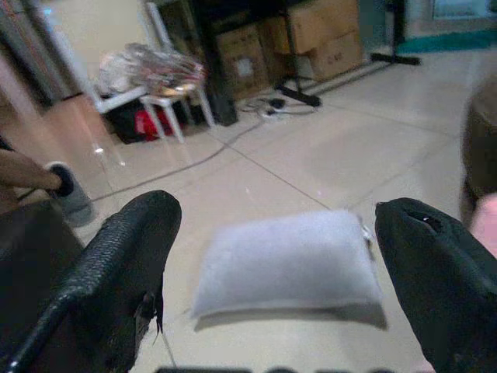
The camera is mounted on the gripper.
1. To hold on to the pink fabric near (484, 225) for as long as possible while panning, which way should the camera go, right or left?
right
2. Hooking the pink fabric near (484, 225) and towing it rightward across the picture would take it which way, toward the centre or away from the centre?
away from the centre
